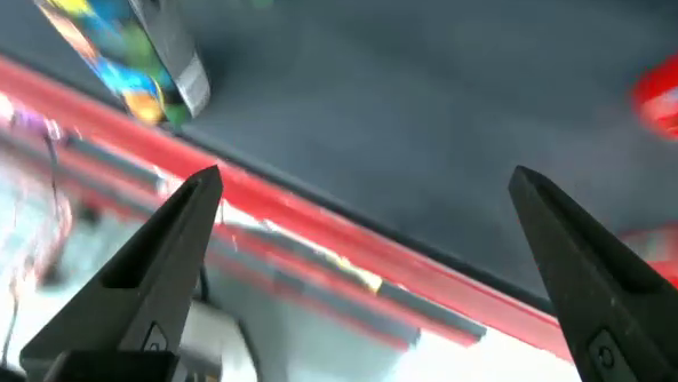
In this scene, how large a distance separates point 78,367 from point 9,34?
352 millimetres

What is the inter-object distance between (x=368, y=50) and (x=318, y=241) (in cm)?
16.1

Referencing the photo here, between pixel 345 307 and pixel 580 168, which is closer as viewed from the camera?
pixel 580 168

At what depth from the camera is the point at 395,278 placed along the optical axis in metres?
0.28

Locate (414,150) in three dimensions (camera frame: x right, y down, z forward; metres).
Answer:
(0.057, -0.031, 0.286)

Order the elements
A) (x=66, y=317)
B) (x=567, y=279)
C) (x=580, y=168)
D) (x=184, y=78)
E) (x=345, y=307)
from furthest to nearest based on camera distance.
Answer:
(x=345, y=307), (x=580, y=168), (x=184, y=78), (x=567, y=279), (x=66, y=317)

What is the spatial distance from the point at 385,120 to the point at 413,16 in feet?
0.35

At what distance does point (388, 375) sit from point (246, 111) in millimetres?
1037

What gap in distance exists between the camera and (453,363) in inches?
44.12

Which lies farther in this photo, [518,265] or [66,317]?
[518,265]

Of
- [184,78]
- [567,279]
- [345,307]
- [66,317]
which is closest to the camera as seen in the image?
[66,317]

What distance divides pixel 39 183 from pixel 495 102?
4.274 ft

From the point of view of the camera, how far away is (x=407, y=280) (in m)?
0.28

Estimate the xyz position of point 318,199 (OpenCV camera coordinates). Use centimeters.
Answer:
(-1.4, 0.6, 26.7)

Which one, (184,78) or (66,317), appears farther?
(184,78)

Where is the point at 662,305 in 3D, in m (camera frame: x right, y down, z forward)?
(0.063, 0.023, 0.075)

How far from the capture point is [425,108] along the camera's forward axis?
299mm

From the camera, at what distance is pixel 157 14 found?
191 millimetres

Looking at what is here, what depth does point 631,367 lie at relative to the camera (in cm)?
7.3

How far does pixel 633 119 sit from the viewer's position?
313mm

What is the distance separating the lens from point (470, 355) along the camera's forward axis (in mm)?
1125

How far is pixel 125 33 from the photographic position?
18.5 centimetres

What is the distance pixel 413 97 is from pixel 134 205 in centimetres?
110.2
